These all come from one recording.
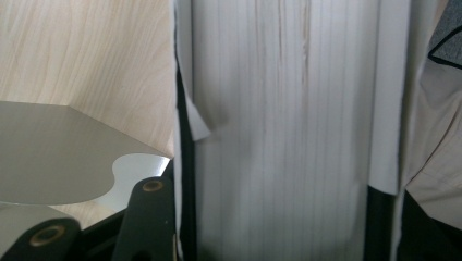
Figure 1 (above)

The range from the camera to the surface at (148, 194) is 0.068 meters.
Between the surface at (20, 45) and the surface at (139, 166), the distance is 0.191 meters.
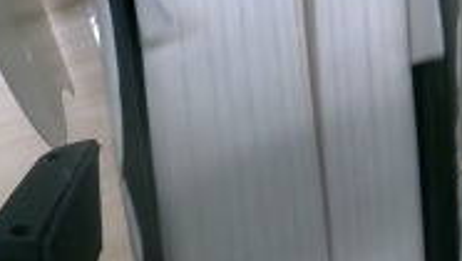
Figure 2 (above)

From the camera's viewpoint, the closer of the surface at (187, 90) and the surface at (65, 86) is the surface at (187, 90).
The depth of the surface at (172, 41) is 0.075 meters.
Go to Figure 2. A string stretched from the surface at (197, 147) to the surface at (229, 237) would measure 0.014 meters.
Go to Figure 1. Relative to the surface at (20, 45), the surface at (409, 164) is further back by 0.055 meters.
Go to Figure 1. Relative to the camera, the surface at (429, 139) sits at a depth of 0.305 meters.
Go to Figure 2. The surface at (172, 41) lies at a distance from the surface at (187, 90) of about 0.007 meters.
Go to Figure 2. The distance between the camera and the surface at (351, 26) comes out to 0.079 meters.
